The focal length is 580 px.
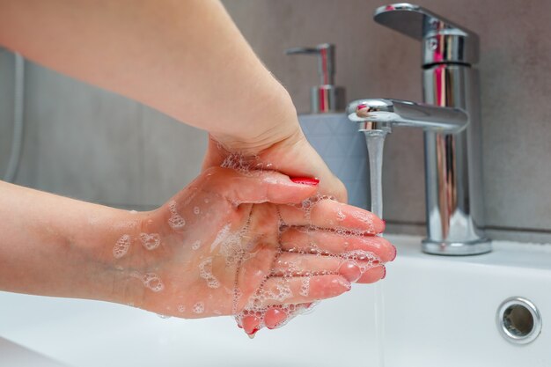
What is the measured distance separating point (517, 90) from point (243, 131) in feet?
1.27

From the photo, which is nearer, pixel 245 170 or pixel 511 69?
pixel 245 170

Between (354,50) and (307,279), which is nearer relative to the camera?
(307,279)

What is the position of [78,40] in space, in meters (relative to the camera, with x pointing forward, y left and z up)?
(0.29, 0.10, 0.07)

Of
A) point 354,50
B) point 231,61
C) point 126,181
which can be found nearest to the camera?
point 231,61

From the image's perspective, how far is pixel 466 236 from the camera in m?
0.63

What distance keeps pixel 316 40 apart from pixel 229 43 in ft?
1.60

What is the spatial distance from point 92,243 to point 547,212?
48cm

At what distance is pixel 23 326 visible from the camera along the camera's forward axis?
70 centimetres

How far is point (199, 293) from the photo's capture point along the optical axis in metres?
0.49

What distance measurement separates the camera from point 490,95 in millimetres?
664

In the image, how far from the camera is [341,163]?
0.68m

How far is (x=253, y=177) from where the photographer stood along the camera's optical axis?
0.45 metres

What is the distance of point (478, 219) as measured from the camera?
2.11 feet

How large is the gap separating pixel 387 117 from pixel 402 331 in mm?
240

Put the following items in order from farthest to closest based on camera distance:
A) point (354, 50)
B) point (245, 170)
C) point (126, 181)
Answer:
point (126, 181) → point (354, 50) → point (245, 170)

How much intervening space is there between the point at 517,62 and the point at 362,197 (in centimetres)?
23

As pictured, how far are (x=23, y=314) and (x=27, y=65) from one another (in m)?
0.80

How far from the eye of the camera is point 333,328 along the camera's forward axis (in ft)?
2.15

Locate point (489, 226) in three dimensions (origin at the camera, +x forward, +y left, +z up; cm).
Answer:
(68, -25, -5)

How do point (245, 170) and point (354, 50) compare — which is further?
point (354, 50)

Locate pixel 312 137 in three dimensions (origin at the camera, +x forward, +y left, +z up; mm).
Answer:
(688, -45, 55)

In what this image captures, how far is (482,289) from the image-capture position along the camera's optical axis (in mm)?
572
